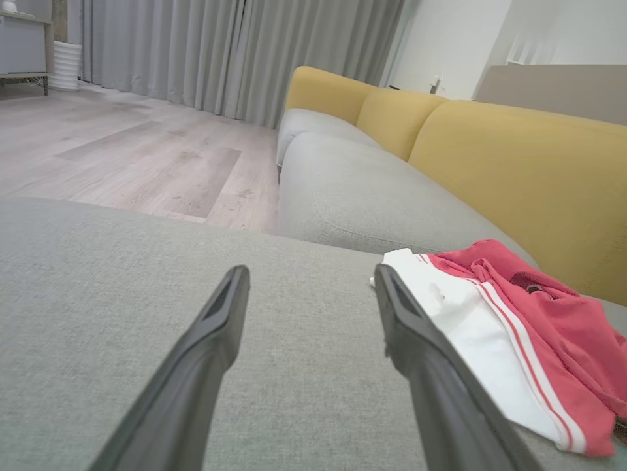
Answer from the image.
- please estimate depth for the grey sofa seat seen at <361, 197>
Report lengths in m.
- 0.726 meters
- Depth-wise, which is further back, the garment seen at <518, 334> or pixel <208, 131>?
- pixel <208, 131>
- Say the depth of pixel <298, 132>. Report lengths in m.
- 1.697 meters
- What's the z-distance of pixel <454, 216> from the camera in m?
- 0.793 meters
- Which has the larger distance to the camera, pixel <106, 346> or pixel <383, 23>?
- pixel <383, 23>
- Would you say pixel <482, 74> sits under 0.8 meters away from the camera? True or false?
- false
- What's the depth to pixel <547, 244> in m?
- 0.771 meters
